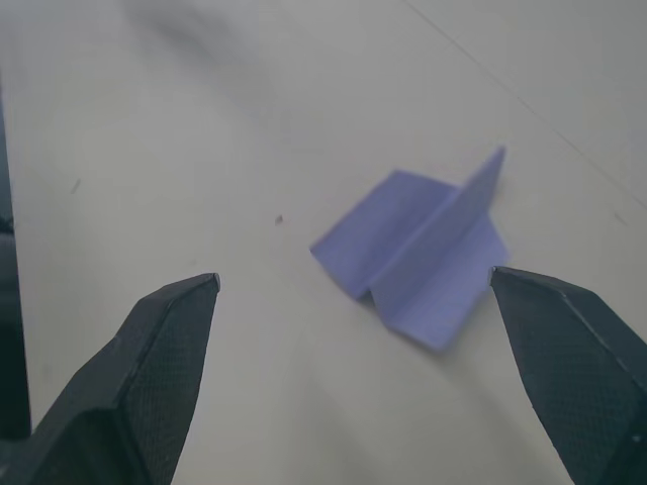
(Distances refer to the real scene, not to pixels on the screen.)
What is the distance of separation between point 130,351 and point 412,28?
38.7 cm

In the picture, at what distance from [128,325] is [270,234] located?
175mm

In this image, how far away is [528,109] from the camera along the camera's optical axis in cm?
30.5

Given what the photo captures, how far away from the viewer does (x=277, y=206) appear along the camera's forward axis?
0.26m

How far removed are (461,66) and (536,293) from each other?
1.009 ft

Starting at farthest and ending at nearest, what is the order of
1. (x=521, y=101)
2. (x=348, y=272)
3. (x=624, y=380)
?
(x=521, y=101)
(x=348, y=272)
(x=624, y=380)

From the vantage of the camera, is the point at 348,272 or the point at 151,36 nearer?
the point at 348,272

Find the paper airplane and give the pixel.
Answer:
[424, 262]

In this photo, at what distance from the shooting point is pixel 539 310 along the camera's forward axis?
0.267 ft

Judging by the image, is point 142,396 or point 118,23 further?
point 118,23

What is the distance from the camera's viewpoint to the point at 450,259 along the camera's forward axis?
225mm

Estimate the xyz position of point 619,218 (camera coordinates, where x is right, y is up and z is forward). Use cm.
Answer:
(18.7, 1.3, 24.6)

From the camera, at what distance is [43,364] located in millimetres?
207

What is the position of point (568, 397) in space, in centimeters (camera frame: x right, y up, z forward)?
(4.5, -2.9, 7.1)

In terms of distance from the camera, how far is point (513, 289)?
93 mm

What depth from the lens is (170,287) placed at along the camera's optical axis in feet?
0.29

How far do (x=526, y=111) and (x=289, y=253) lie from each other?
21.7cm

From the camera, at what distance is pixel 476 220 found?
23.6 cm
